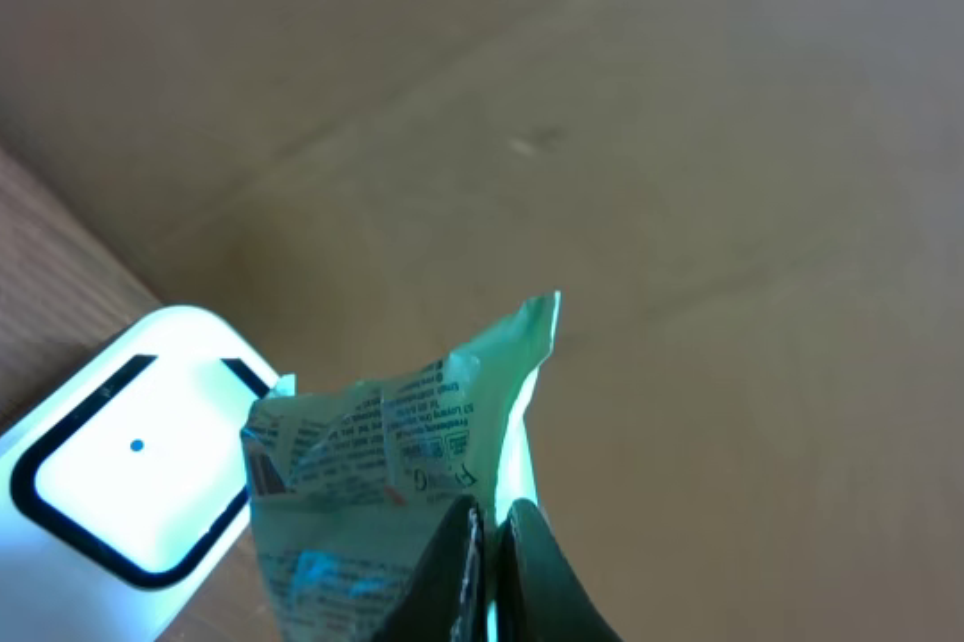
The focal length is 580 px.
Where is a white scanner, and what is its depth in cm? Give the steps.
Location: (115, 444)
Edge pixels: (28, 414), (186, 603)
Apparent size = √((186 - 28)² + (603 - 414)²) = 246 px
Actual size ≈ 8.8 cm
Distance = focal length · actual size / apparent size = 580 · 8.8 / 246 = 20.7 cm
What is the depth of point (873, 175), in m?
0.230
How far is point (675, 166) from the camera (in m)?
0.243
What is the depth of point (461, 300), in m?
0.303
